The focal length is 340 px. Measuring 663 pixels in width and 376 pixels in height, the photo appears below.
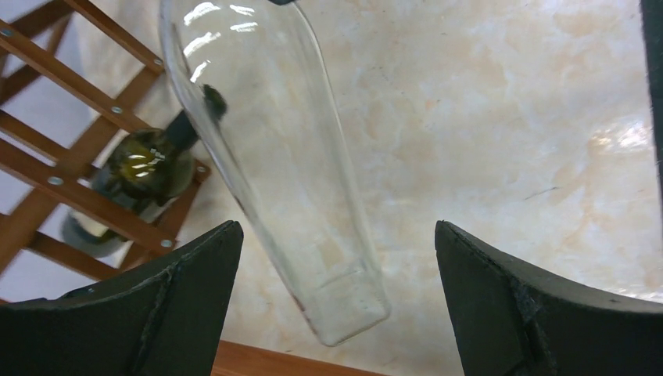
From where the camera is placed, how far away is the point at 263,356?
1.246 ft

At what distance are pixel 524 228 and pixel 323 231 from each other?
17.3cm

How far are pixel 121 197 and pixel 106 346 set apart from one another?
31.0 centimetres

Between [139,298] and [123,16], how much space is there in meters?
0.55

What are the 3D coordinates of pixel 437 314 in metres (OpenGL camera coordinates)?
(0.082, -0.103, -0.275)

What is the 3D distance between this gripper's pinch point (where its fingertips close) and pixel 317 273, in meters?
0.20

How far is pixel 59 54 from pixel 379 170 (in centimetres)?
64.9

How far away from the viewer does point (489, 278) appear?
0.325 feet

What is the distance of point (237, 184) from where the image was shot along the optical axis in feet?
1.27

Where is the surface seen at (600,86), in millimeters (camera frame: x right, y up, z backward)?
(159, 61, -202)

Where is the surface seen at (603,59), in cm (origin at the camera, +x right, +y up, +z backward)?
(15.9, 7.7, -19.9)

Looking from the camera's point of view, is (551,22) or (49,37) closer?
(551,22)

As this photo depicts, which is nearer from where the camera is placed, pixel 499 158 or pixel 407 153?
pixel 499 158

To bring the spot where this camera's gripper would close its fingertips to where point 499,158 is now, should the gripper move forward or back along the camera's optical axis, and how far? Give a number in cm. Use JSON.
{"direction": "forward", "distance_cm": 8.7}

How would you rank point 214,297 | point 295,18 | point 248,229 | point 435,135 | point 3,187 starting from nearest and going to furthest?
point 214,297, point 435,135, point 295,18, point 248,229, point 3,187

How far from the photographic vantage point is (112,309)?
6.3 centimetres

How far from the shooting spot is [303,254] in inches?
13.62

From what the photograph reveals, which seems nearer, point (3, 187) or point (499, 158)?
point (499, 158)

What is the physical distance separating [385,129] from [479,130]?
0.241 ft

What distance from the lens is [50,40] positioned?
15.13 inches

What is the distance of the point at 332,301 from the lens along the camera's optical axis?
0.33 metres

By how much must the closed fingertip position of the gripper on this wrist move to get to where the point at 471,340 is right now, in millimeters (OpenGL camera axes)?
(44, -31, 38)

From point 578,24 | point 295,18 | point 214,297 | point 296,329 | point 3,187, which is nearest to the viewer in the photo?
point 214,297

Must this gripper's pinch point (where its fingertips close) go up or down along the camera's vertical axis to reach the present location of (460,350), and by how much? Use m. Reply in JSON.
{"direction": "down", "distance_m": 0.039}

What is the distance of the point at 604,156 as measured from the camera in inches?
8.05

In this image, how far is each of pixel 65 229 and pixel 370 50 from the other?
38.3 cm

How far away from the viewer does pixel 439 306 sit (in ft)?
0.90
